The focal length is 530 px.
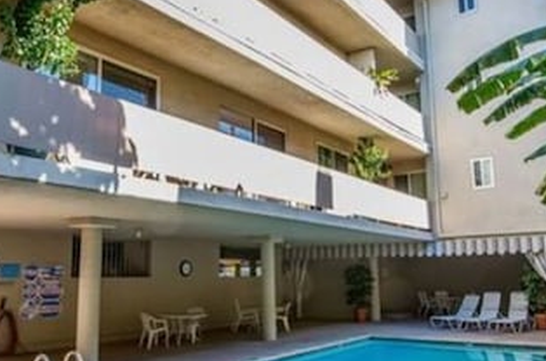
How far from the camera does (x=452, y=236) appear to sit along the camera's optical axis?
1867cm

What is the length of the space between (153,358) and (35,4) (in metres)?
7.80

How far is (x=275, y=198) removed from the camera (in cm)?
1158

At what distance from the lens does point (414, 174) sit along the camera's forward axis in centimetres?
2093

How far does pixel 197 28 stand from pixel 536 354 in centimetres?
1157

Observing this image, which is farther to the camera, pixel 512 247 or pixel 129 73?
pixel 512 247

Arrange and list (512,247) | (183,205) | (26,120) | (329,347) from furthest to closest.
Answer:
(512,247) → (329,347) → (183,205) → (26,120)

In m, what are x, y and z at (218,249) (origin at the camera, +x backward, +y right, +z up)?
(-18.35, -1.95, -2.42)

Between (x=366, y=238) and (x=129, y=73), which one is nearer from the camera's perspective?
(x=129, y=73)

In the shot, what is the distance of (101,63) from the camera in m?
10.7

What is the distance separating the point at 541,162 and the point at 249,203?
11.6 meters

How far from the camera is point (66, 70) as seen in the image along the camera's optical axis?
800cm

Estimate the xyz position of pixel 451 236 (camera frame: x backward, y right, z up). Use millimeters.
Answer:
(-18702, 6220, -2003)

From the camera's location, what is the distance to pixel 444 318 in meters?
18.4

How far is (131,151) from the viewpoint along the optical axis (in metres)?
8.21

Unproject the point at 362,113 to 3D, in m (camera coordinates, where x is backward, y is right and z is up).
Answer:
(-15.65, 2.60, 1.95)

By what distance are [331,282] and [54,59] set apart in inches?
709

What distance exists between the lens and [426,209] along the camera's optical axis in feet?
61.9

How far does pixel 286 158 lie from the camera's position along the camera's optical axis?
38.6 feet

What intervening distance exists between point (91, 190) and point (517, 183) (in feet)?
49.0

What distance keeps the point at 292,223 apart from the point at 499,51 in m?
6.88

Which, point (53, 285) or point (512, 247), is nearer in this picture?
point (53, 285)

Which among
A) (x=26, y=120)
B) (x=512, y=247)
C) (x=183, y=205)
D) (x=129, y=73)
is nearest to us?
(x=26, y=120)
